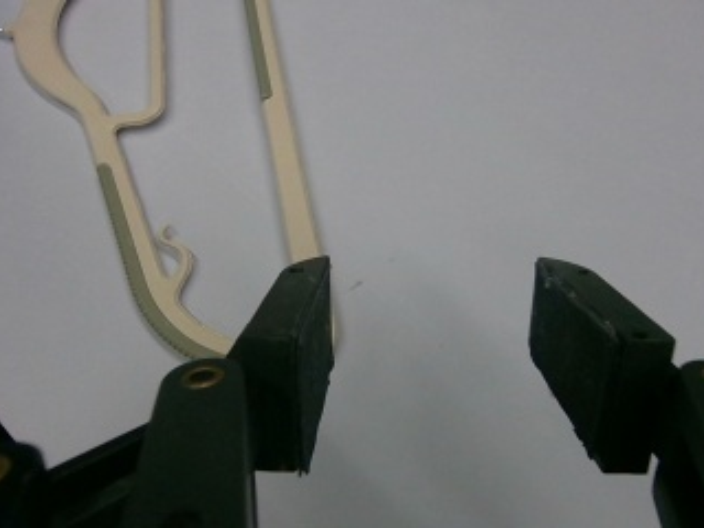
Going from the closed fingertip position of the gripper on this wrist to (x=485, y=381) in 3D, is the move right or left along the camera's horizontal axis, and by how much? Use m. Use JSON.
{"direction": "right", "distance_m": 0.032}

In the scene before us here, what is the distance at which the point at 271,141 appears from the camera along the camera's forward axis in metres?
0.23

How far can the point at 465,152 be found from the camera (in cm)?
23.2

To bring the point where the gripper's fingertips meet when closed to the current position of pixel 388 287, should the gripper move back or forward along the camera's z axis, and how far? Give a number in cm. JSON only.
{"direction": "forward", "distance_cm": 8.4}

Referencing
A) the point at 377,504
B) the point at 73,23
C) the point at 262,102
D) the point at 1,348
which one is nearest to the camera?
the point at 377,504

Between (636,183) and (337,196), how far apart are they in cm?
14.8

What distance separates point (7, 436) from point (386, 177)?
172 millimetres

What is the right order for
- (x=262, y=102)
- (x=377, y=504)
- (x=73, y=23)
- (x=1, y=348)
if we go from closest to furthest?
1. (x=377, y=504)
2. (x=1, y=348)
3. (x=262, y=102)
4. (x=73, y=23)

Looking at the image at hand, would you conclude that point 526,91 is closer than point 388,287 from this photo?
No

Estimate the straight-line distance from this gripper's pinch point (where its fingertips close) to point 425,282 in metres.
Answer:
0.09

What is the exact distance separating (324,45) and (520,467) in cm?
23.4

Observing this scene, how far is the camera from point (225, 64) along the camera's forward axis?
0.26 meters

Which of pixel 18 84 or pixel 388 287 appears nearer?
pixel 388 287

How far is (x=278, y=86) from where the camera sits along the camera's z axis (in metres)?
0.25

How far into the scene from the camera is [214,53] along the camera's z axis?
0.26 m

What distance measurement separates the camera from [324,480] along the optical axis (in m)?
0.16

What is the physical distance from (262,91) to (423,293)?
0.14 meters

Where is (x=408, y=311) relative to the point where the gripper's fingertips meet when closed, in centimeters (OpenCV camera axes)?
(0.5, 1.2, 7.9)

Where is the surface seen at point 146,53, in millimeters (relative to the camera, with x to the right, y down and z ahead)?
(-108, -111, 261)

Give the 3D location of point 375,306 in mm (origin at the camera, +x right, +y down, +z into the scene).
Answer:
(10, 17, 191)

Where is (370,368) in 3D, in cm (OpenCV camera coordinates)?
(0.7, 3.9, 17.8)

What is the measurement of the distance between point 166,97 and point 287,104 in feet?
0.20

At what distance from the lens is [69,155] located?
0.741 feet

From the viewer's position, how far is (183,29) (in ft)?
0.89

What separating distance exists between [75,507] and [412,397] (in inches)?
4.90

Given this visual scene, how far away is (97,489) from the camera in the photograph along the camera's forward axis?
0.07 metres

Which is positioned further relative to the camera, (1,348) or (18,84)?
(18,84)
